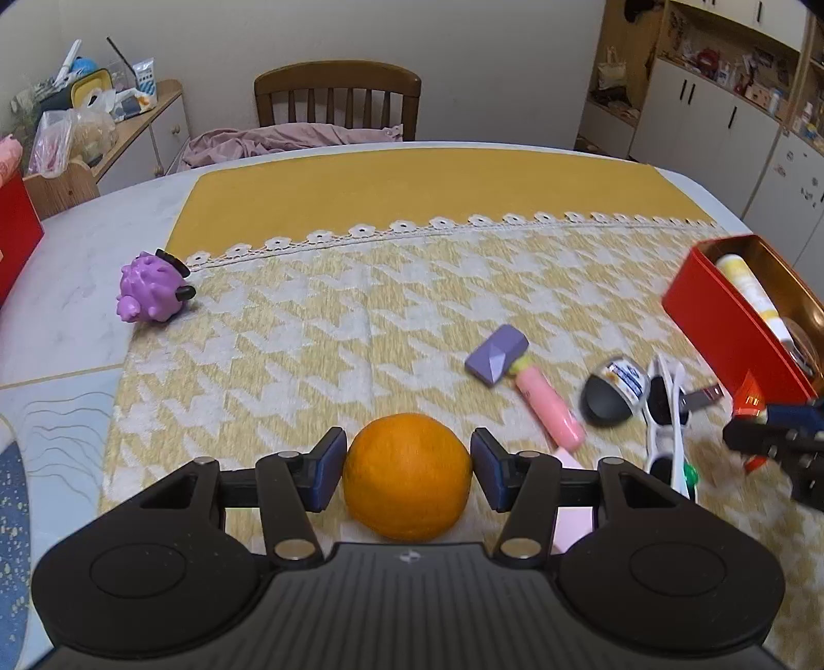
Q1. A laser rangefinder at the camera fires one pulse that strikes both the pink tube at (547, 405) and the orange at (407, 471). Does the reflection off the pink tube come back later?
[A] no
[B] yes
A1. [B] yes

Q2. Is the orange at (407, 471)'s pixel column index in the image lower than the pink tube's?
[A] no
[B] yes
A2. [B] yes

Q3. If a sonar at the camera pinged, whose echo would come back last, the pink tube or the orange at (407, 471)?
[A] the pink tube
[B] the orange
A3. [A] the pink tube

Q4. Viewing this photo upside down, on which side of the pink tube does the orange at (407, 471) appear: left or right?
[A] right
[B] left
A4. [A] right

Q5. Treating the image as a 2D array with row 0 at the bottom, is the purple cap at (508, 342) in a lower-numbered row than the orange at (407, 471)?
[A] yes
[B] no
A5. [B] no

